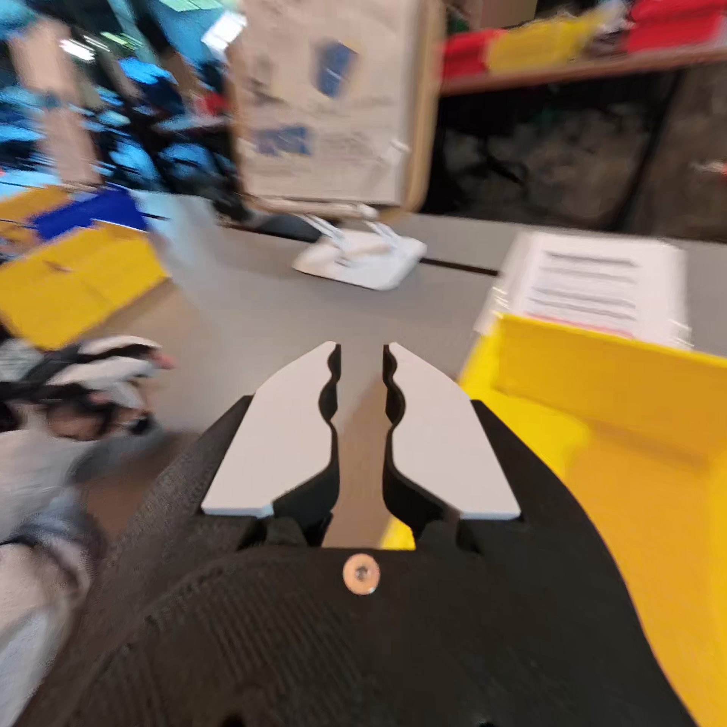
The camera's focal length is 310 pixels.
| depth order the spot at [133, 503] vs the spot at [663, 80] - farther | The spot at [663, 80] |
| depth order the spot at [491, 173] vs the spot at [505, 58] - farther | The spot at [491, 173] |
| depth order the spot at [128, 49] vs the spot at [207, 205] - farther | The spot at [128, 49] |
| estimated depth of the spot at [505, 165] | 7.8 feet |
